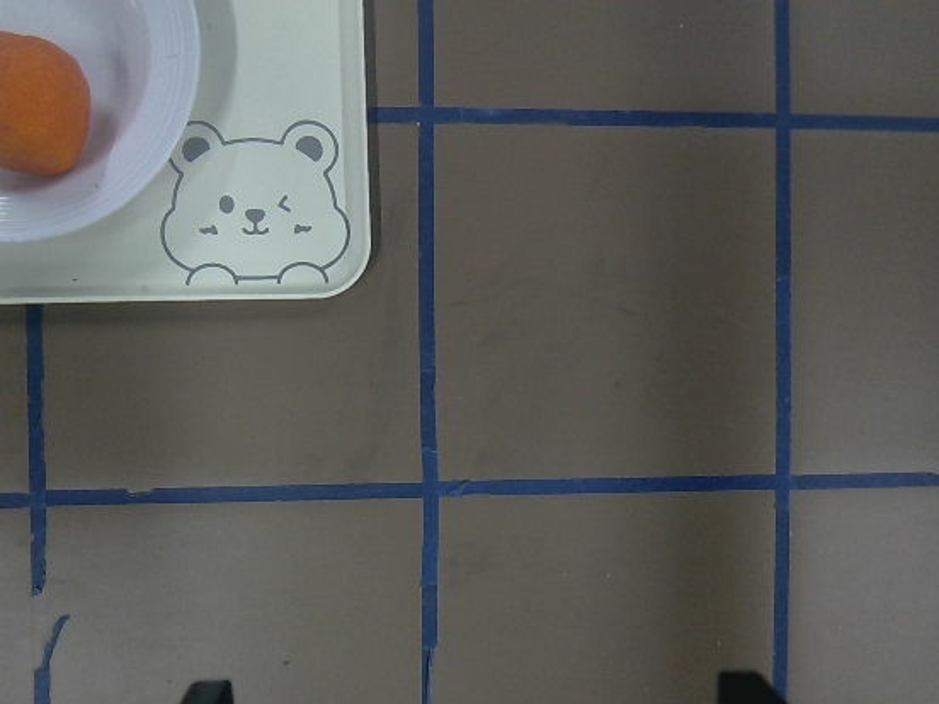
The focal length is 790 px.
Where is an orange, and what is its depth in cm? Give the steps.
Pixel: (21, 94)
Opposite edges: (8, 168), (31, 36)
Size in the image = sqrt((31 - 8)**2 + (168 - 36)**2) = 134 px
Actual size ~ 7.1 cm
Distance from the camera = focal length * actual size / size in the image = 790 * 7.1 / 134 = 41.9 cm
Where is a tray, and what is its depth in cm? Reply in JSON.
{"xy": [256, 213], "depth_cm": 49.4}
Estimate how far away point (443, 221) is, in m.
0.51
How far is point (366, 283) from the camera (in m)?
0.50
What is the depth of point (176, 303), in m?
0.49
